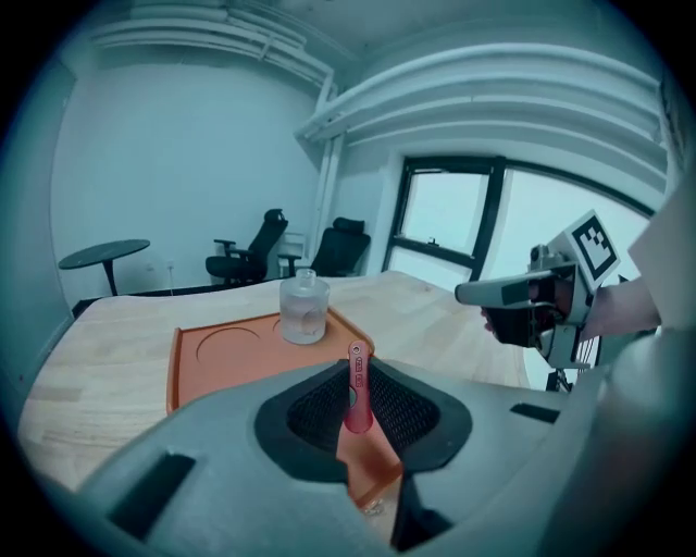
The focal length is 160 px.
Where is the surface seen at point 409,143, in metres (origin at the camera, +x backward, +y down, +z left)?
(-1.180, -1.213, -0.515)

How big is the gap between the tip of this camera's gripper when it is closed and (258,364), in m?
0.13

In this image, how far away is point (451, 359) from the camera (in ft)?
1.05

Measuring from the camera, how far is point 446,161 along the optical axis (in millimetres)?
1201

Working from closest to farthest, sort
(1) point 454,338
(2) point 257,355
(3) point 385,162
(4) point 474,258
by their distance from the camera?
(2) point 257,355 < (1) point 454,338 < (4) point 474,258 < (3) point 385,162

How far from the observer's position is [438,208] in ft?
4.53

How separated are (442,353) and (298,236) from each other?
6.962 ft

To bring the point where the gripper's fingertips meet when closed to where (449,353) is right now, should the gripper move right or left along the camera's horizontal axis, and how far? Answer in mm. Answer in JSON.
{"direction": "right", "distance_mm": 227}

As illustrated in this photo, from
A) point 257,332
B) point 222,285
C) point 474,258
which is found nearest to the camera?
point 257,332

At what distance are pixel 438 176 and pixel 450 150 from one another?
273mm

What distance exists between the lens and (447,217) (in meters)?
1.33

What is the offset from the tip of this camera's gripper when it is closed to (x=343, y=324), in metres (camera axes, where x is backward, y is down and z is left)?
(-0.151, 0.022, 0.022)

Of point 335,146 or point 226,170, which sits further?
point 335,146

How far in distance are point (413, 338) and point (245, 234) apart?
1.99m

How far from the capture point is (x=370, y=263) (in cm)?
165.5

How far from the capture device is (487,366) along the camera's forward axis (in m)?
0.30

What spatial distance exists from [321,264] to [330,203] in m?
0.75

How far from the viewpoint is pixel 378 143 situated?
55.07 inches

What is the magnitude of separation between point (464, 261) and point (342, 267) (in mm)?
1083

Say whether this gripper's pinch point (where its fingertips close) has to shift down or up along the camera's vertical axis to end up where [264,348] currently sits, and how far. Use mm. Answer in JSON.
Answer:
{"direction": "down", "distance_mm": 34}

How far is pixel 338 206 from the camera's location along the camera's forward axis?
1.91m

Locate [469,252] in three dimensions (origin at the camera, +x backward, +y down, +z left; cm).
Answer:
(-122.1, -21.8, -100.2)

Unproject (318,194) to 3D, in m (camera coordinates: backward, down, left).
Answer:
(-1.840, -1.021, 0.407)

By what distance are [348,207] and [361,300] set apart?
154.3cm

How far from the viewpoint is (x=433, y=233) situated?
145.1cm

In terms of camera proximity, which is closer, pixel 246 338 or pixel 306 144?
pixel 246 338
